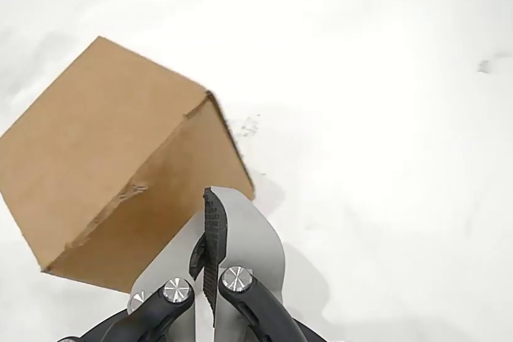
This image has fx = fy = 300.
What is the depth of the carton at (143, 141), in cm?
10.9
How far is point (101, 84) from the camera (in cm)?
12.6
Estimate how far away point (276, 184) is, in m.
0.17
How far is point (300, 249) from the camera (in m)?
0.15
